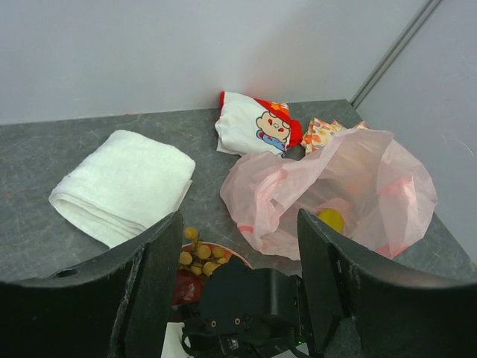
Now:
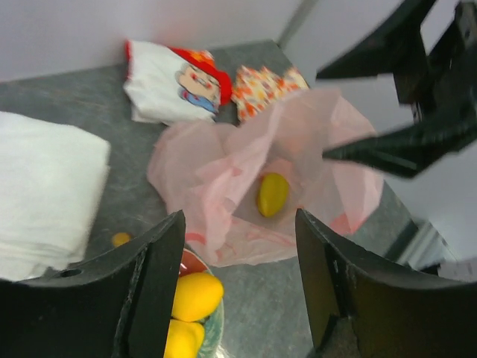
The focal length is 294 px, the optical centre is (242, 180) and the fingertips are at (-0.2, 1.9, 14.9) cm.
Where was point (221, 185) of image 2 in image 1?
[271, 183]
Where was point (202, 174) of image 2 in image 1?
[258, 176]
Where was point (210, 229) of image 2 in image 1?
[258, 216]
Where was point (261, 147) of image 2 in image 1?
[311, 165]
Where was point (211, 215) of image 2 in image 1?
[260, 205]
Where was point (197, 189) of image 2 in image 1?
[253, 186]
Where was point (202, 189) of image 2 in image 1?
[256, 185]
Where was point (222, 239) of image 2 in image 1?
[267, 228]
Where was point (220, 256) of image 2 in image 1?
[265, 246]
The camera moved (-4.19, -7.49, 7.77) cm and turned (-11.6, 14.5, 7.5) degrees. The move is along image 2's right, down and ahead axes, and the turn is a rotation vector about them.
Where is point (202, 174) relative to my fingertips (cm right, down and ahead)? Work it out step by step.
In image 1: (258, 176)
Lens distortion: small
Corrected for the turn = (258, 176) rotated by (11.6, -14.5, -7.5) degrees = (177, 118)
Disparity in y = 118 - 174 = -56 px
Pixels from centre = 118 - 180 = -62 px
Depth = (focal length * move down - pixels from centre * move ahead) / disparity = (294 * (-7.49) - (-62) * 7.77) / (-56) = (-2202.06 - (-481.74)) / (-56) = -1720.32 / (-56) = 30.7 cm
Right of the camera = (x - centre x) * depth / focal length = (202 - 242) * 30.7 / 294 = -4.2 cm
Down from the camera = (y - centre y) * depth / focal length = (174 - 180) * 30.7 / 294 = -0.6 cm
Offset = (right, down, depth) - fingertips = (-4.2, -0.6, 30.7) - (-0.2, 1.9, 14.9) = (-4.0, -2.5, 15.8) cm
Would closing now pinch that exact spot? no
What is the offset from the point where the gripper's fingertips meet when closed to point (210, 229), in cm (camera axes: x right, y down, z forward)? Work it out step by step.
In image 1: (258, 216)
Lens distortion: small
Corrected for the turn = (258, 216) rotated by (11.6, -14.5, -7.5) degrees = (184, 159)
Disparity in y = 159 - 229 = -70 px
Pixels from centre = 159 - 180 = -21 px
Depth = (focal length * move down - pixels from centre * move ahead) / disparity = (294 * (-7.49) - (-21) * 7.77) / (-70) = (-2202.06 - (-163.17)) / (-70) = -2038.89 / (-70) = 29.1 cm
Right of the camera = (x - centre x) * depth / focal length = (210 - 242) * 29.1 / 294 = -3.2 cm
Down from the camera = (y - centre y) * depth / focal length = (229 - 180) * 29.1 / 294 = 4.9 cm
Offset = (right, down, depth) - fingertips = (-3.2, 4.9, 29.1) - (-0.2, 1.9, 14.9) = (-3.0, 3.0, 14.2) cm
Would closing now pinch that exact spot? no
